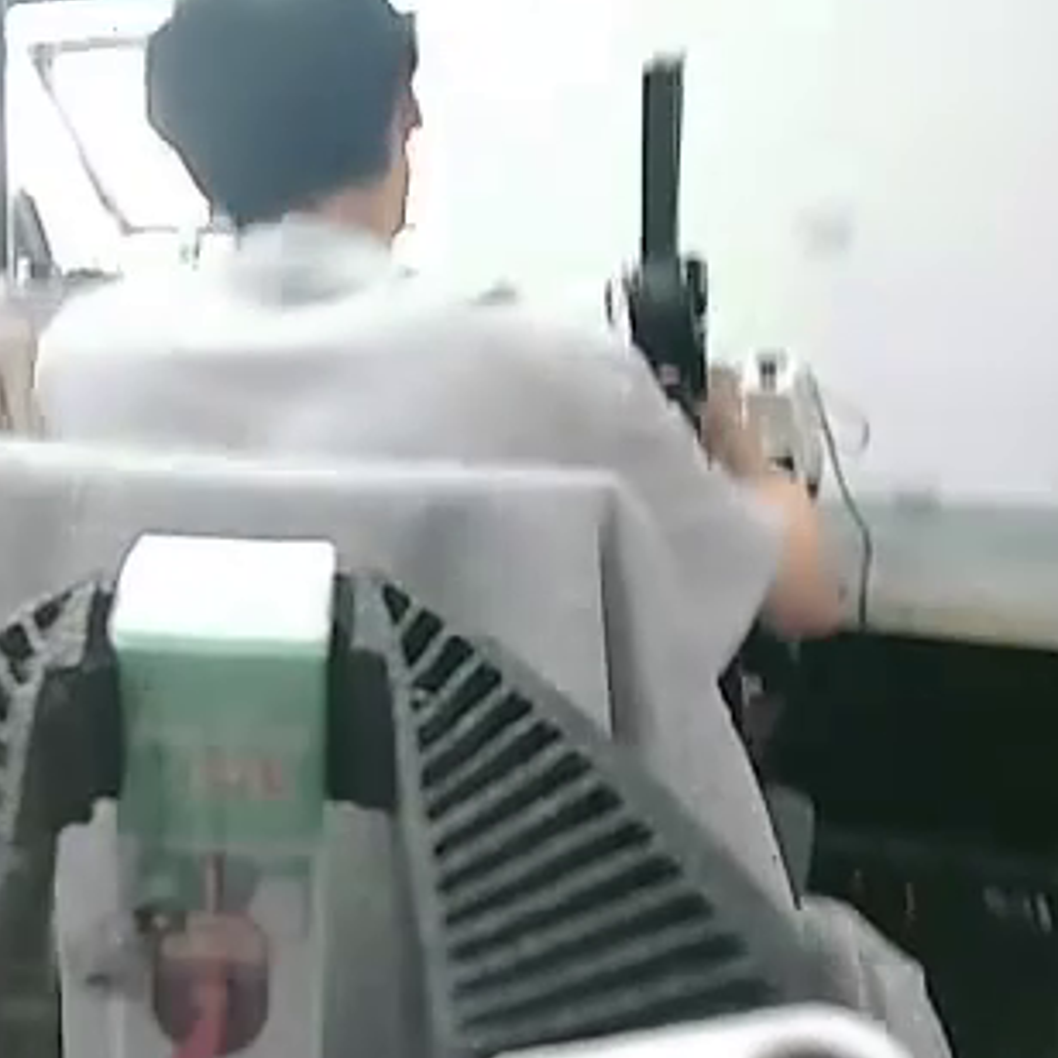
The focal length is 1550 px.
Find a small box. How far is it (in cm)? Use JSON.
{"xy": [218, 857], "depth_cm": 12.9}
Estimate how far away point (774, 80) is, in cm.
183.0
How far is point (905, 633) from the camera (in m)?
1.501
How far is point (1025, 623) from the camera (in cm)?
139.0
